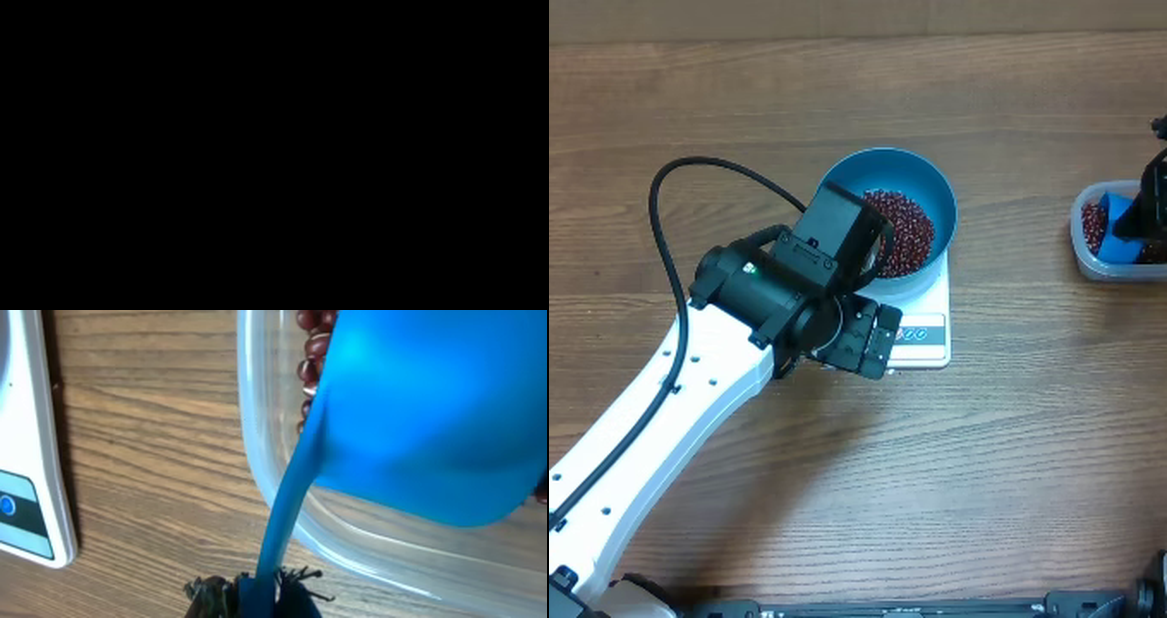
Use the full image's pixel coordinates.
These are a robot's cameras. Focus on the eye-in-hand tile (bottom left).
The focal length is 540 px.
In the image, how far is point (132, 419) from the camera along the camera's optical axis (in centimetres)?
26.3

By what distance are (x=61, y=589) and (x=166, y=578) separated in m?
0.09

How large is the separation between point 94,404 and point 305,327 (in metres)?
0.16

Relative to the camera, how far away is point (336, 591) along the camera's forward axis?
24.6 cm

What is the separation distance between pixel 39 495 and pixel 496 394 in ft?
0.80

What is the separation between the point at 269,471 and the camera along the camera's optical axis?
0.15 metres

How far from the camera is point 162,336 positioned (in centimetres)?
23.7

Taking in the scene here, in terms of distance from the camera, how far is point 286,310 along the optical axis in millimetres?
137

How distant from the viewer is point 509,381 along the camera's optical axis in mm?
110

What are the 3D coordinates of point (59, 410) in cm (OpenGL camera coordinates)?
(-11.4, 2.8, -28.2)

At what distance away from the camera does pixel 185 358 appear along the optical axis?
0.24m

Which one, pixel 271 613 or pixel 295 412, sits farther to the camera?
pixel 295 412

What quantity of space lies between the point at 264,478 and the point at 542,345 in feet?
0.25

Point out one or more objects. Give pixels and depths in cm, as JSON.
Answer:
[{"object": "scoop", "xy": [455, 364], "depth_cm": 10.9}]

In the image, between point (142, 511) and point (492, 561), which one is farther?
point (142, 511)

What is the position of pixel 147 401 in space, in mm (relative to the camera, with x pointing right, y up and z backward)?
(-60, 30, -254)

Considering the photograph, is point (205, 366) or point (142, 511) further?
point (142, 511)

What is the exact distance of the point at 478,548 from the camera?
208 millimetres
